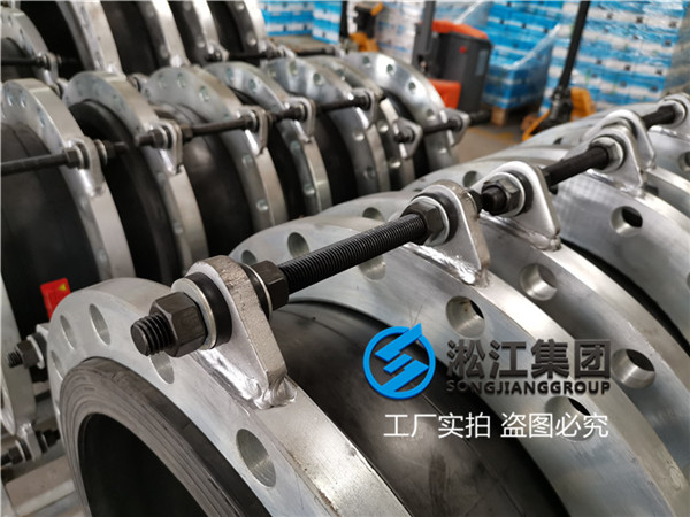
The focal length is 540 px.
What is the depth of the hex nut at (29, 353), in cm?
64.3
